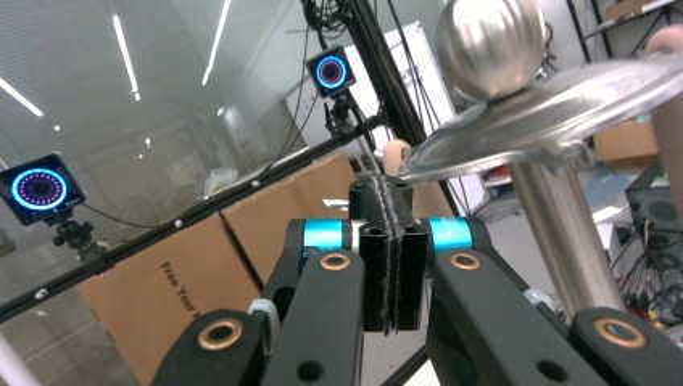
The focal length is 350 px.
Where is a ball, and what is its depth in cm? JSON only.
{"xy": [490, 44], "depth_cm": 10.4}
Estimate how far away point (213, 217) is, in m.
1.750
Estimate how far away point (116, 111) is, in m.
2.401
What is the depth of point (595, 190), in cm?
218.4
